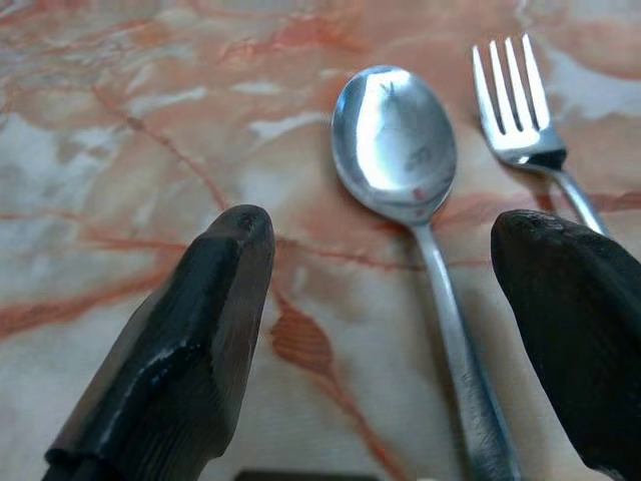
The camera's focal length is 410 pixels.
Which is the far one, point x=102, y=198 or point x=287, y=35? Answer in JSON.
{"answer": "point x=287, y=35"}
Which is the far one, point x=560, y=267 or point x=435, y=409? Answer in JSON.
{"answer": "point x=435, y=409"}
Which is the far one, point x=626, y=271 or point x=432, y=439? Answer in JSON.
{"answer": "point x=432, y=439"}
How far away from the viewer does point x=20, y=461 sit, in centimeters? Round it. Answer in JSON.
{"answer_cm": 10}
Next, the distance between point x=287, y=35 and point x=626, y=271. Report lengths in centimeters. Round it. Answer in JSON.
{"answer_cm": 19}
